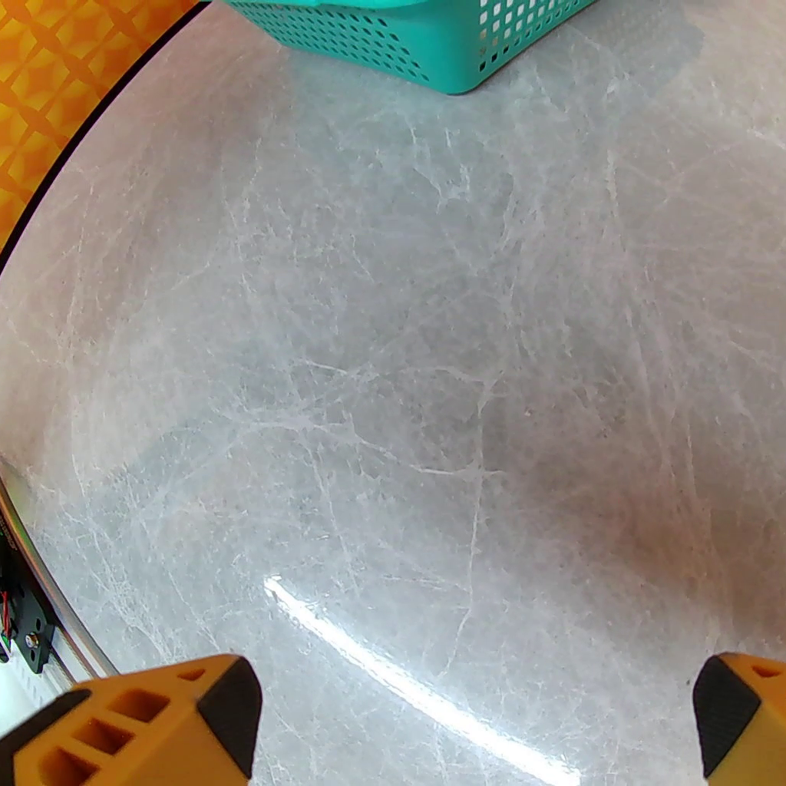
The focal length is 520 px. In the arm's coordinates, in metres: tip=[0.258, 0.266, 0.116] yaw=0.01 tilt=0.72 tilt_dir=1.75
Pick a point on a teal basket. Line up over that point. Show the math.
Teal basket: at (444, 44)
Where the gripper would land: (514, 608)
Offset right in the image ~ -0.017 m
Offset up in the image ~ 0.246 m
Image right, in the arm's axes = (cos(yaw), sin(yaw)) = (cos(0.01), sin(0.01)) = (1.000, 0.010)
Image up, in the arm's axes = (-sin(yaw), cos(yaw)) = (-0.010, 1.000)
Move = offset right * image right + offset up * image up = -0.017 * (1.000, 0.010) + 0.246 * (-0.010, 1.000) = (-0.019, 0.246) m
Target = tip + move = (0.258, 0.266) + (-0.019, 0.246) = (0.239, 0.512) m
Length of the move = sqrt((-0.019)**2 + 0.246**2) = 0.247 m
Already lined up (within 0.02 m)? 0.247 >= 0.02, so no
